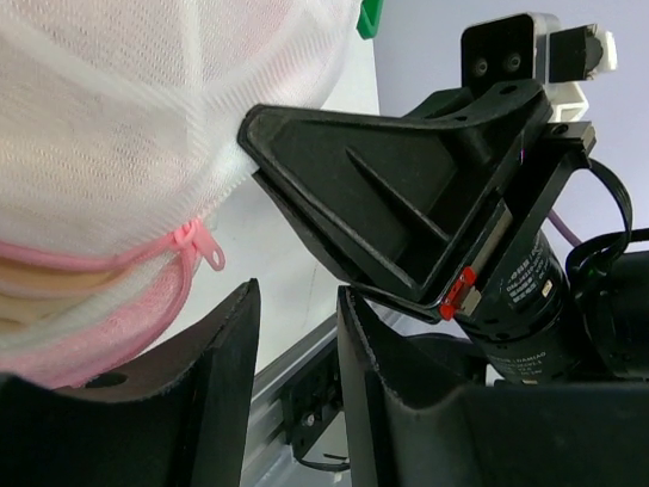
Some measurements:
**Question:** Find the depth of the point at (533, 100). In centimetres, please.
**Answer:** It's about 18 centimetres away.

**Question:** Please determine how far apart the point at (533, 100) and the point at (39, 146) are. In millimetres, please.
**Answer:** It's about 168 millimetres.

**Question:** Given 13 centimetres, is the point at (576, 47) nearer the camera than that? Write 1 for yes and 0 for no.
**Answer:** 0

